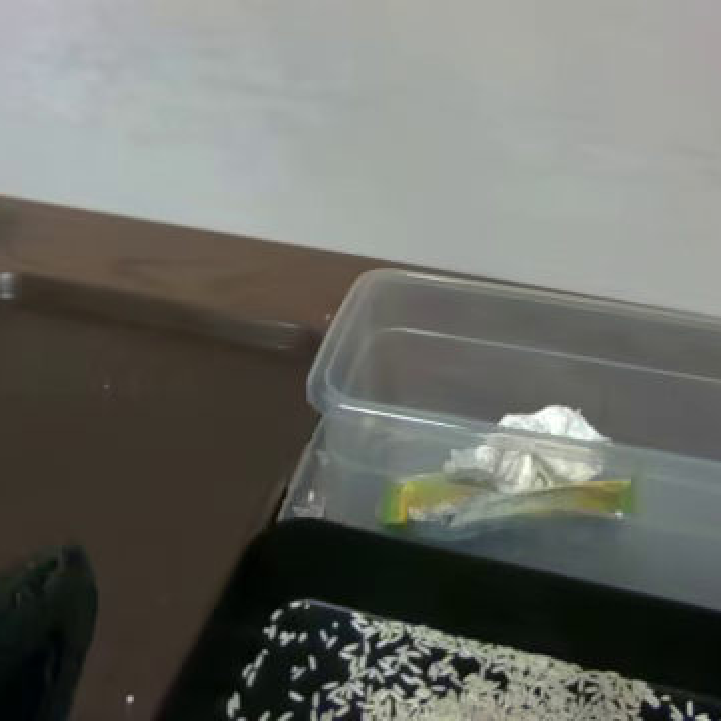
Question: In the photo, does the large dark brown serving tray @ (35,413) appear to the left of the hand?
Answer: yes

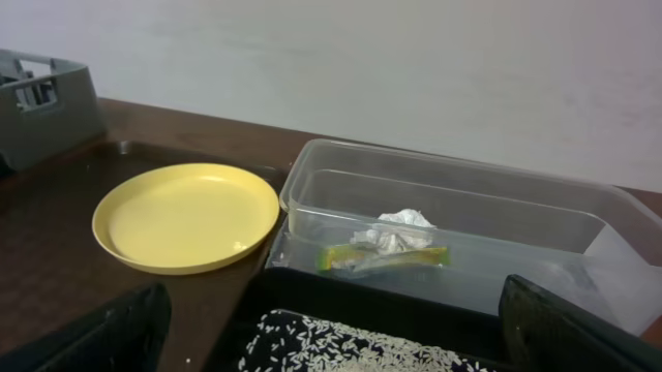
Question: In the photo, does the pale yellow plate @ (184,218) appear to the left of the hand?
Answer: yes

